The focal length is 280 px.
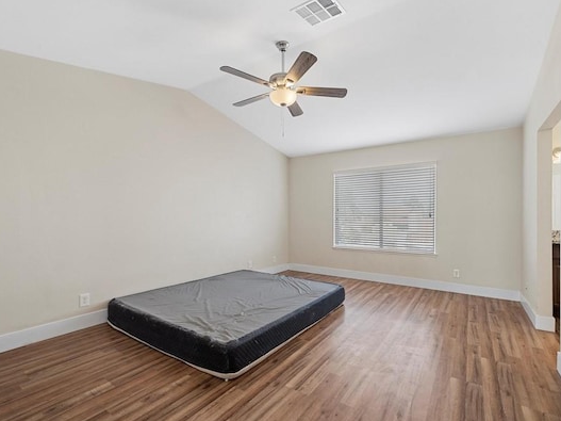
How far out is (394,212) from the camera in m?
4.91

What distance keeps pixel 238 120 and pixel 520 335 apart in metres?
4.83

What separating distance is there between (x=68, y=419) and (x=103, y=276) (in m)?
1.85

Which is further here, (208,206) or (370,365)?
(208,206)

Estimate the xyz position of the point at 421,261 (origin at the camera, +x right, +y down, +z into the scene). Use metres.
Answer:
(2.41, 0.87, 4.54)

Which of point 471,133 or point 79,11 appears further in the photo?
point 471,133

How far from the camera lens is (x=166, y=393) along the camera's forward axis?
2021 millimetres

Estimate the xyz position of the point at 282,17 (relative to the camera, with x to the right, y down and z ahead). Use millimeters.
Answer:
(32, -1701, 2514)

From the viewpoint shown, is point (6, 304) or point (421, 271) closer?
point (6, 304)

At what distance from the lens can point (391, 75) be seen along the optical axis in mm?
3161

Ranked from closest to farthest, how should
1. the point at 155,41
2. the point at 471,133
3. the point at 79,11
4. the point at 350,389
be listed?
the point at 350,389 → the point at 79,11 → the point at 155,41 → the point at 471,133

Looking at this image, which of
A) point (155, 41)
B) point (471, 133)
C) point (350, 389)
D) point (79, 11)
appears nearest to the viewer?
point (350, 389)

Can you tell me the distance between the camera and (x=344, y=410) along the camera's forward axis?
5.68 feet

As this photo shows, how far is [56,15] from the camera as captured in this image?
97.3 inches

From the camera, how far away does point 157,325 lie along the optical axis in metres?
2.68

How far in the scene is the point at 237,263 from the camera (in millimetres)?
5034

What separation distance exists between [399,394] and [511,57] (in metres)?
3.24

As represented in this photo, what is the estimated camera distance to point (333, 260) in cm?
559

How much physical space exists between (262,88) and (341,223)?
302cm

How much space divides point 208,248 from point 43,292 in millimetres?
1987

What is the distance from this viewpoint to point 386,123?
13.6ft

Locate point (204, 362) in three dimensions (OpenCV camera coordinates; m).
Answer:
(-0.59, 1.21, 2.24)

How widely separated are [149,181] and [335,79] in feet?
9.00
